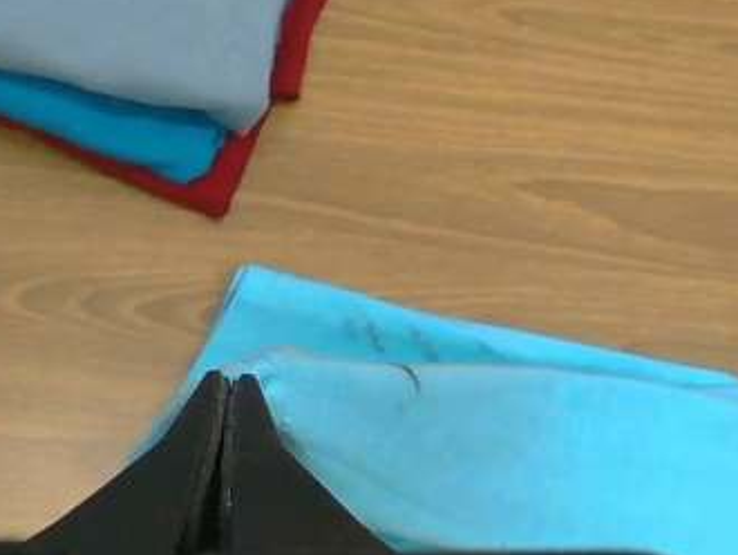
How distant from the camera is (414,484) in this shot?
355 millimetres

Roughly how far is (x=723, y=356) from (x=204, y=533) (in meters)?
0.371

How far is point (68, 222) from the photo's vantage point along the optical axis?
36.8 cm

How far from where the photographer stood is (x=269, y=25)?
14.17 inches

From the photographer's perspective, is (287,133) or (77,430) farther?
(287,133)

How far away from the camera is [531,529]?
0.364 metres

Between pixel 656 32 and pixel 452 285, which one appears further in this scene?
pixel 656 32

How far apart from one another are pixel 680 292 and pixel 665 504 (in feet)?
0.325

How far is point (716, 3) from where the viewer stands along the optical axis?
1.559 ft

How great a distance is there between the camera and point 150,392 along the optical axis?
0.354 metres

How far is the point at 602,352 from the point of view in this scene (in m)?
0.394

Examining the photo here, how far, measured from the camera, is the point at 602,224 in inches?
16.56

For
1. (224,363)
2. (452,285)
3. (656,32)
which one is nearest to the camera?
(224,363)

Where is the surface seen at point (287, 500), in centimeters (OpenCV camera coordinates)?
(-0.9, 2.3, 9.0)

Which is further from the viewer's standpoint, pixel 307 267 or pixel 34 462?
pixel 307 267

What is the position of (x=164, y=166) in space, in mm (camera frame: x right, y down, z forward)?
(-87, -47, 364)

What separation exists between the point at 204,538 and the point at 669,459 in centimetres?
32.9

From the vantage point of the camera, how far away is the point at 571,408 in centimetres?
37.3

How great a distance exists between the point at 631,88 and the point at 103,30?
257 mm

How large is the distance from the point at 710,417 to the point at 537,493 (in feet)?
0.262

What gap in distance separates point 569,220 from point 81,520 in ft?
1.177

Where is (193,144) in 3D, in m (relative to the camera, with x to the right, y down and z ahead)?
(-0.075, -0.056, 0.366)

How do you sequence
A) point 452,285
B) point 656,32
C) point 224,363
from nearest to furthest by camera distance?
point 224,363 → point 452,285 → point 656,32
